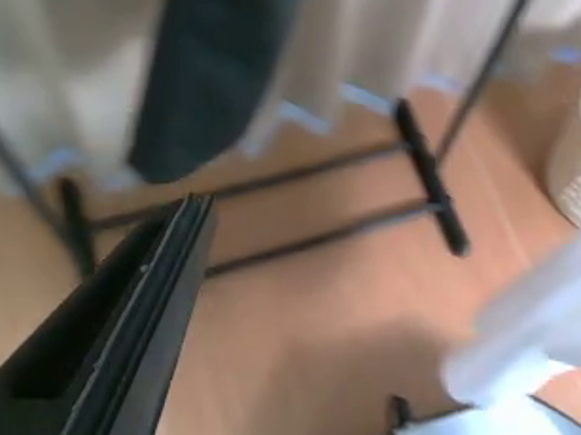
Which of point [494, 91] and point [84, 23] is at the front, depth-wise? point [84, 23]
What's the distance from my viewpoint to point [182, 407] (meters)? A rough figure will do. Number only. 1.2
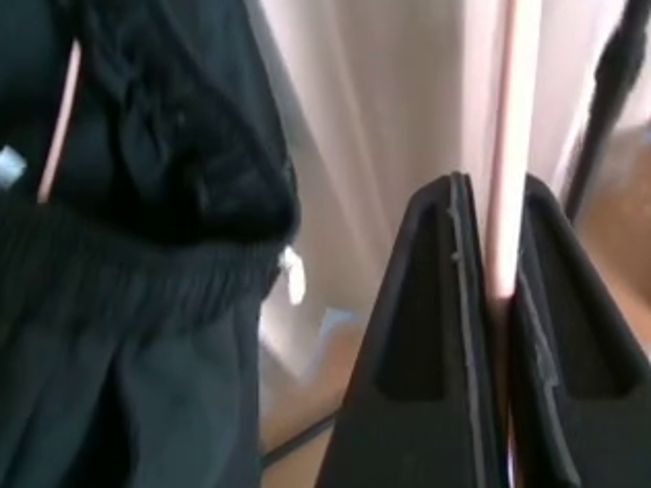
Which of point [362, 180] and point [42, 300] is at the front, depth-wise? point [42, 300]
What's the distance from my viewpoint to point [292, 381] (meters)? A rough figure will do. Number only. 1.3
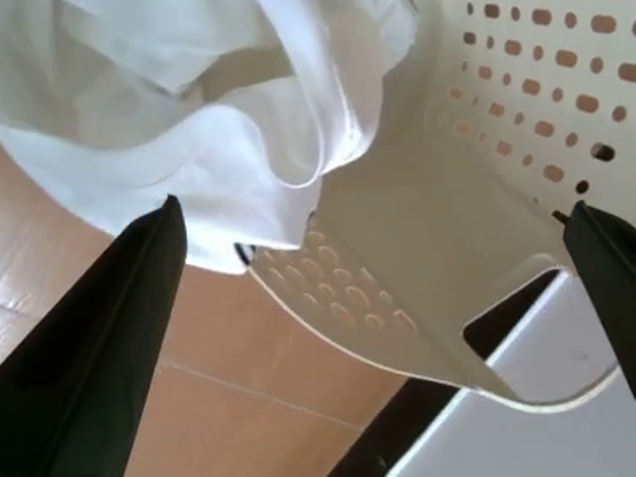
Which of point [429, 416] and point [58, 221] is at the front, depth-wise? point [58, 221]
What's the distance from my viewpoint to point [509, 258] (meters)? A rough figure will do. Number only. 0.5
